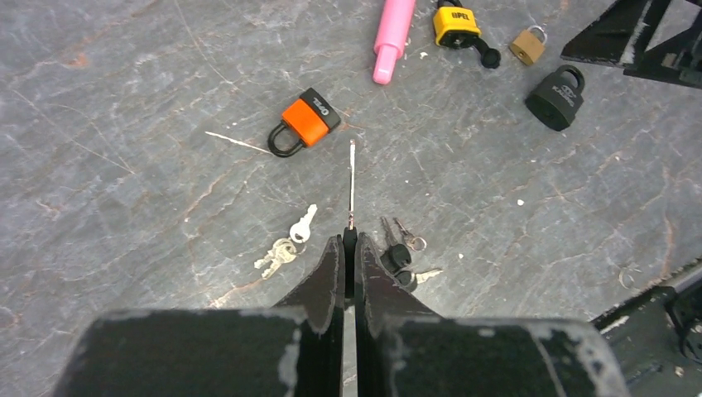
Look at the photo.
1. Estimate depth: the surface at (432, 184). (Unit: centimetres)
Maybe 38.6 cm.
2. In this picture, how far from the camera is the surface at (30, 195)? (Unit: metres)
0.306 m from the camera.
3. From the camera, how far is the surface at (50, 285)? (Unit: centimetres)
29.7 cm from the camera.
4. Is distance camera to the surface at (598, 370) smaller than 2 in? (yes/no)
Yes.
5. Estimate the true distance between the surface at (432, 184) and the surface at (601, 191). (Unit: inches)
About 8.6 in.
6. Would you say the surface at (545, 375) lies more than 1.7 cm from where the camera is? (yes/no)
Yes.
